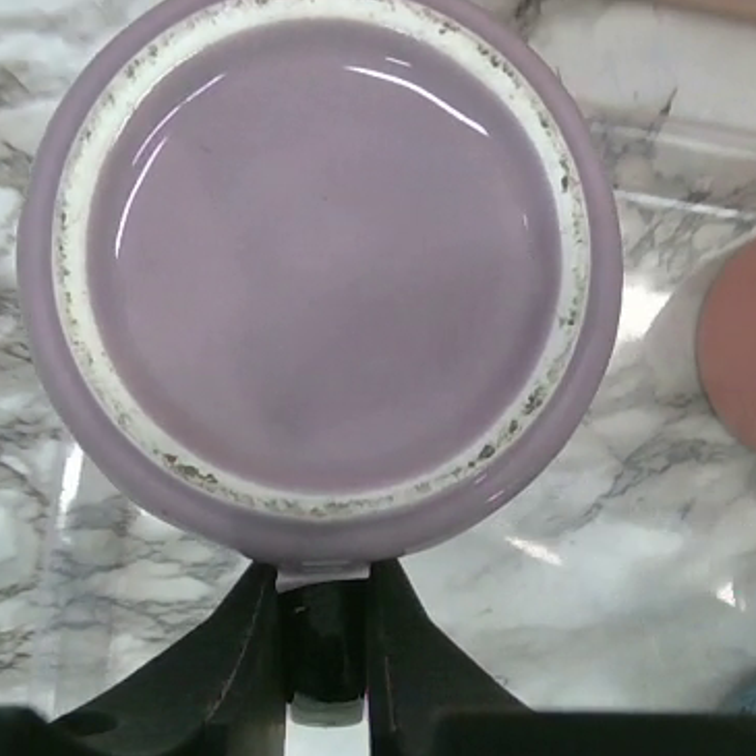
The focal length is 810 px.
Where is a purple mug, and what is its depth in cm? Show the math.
Pixel: (320, 241)
Endpoints: (42, 383), (591, 144)
Apparent size = sqrt((591 - 42)^2 + (383 - 144)^2) = 599 px
True size: about 8.2 cm
Depth = focal length * true size / apparent size = 810 * 8.2 / 599 = 11.1 cm
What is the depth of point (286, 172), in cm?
11.2
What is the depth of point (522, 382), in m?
0.111
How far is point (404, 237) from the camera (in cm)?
11.2
